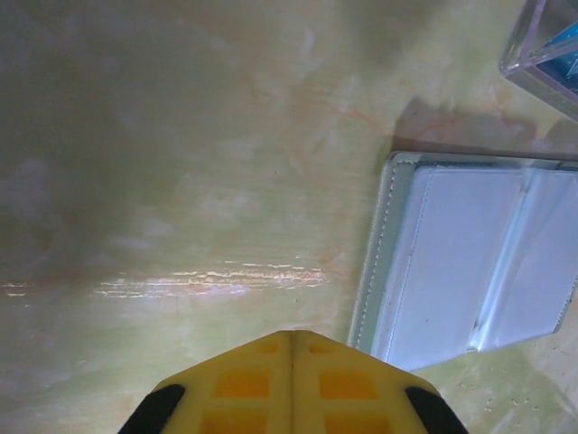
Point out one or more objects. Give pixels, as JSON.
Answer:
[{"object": "clear tray", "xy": [542, 54]}]

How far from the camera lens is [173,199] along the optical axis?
103mm

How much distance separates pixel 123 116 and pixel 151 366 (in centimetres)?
8.2

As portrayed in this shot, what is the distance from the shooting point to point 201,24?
0.297 ft

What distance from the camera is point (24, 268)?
0.094 metres

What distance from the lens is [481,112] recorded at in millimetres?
139

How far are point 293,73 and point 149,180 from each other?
52 millimetres

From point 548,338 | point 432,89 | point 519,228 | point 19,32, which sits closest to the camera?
point 19,32

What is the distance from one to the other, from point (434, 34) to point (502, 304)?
13.3 cm

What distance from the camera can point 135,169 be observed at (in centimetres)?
9.6

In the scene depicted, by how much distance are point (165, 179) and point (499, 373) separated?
23.1 centimetres

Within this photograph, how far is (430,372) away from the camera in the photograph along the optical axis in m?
0.186

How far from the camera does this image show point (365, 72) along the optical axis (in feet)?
0.372

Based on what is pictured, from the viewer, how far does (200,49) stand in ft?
0.303

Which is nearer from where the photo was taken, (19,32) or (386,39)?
(19,32)

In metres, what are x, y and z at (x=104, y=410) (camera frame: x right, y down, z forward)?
(-0.062, 0.065, 0.118)

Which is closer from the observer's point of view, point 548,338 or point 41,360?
point 41,360

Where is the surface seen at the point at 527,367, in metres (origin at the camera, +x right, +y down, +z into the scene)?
(0.157, 0.099, 0.231)
